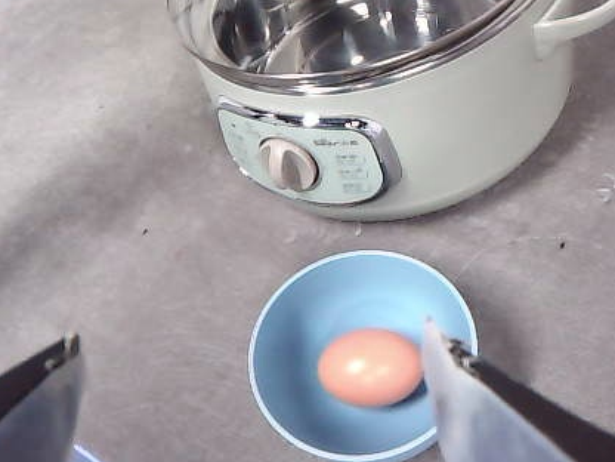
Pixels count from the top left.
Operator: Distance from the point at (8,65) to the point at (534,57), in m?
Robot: 0.584 m.
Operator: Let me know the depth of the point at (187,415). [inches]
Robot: 16.4 in.
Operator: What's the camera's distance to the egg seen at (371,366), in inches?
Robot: 14.0 in.
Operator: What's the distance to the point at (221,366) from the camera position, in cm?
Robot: 43.2 cm.
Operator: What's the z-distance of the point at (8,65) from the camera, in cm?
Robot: 72.7 cm.
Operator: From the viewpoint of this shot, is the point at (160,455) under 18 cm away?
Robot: No.
